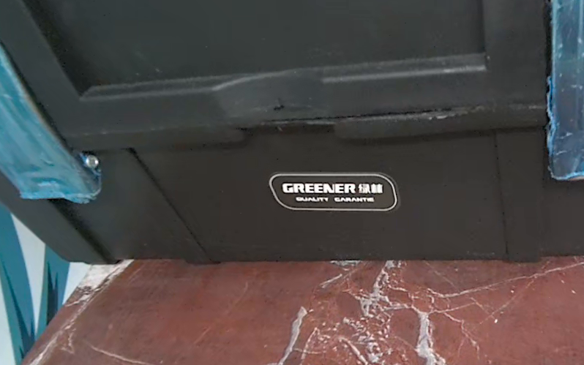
> how far away is pixel column 156, row 156 from the camera in this shot
Give it in centimetres. No need to be exact. Just the number.
25
> If I'm looking through this camera, how far away is pixel column 495, row 53 (centimetres)? No need to be exact. Just the number.
16
> Using depth, how far is pixel column 156, row 156 from pixel column 155, row 39 (centimetres)? No need to be exact. Just the number.
6
> Say how far pixel column 411, row 148 is from pixel column 495, row 53. Give it in centimetres. No need to be exact. Just the number.
5
